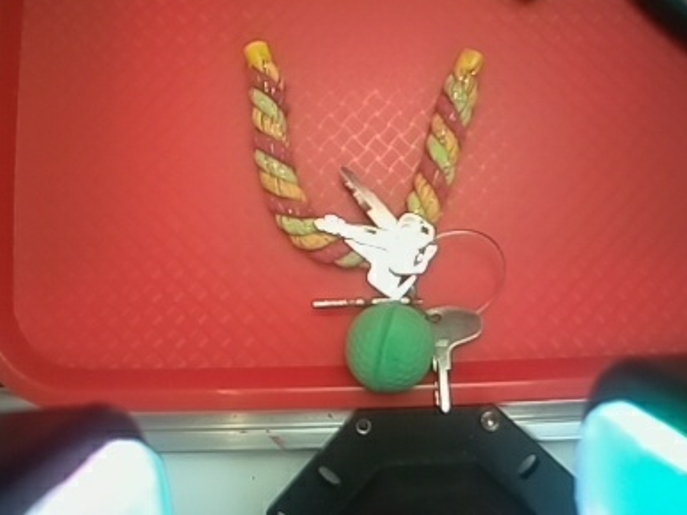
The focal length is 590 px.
Do you know how wide the green dimpled ball is?

~3.8 cm.

Tell me the distance from the camera to the red tray.

~28.8 cm.

Kindly provide the distance between the silver keys seen at (391, 249) and the green dimpled ball seen at (389, 347).

~4.9 cm.

How far back from the lens is the green dimpled ball?

~24.9 cm.

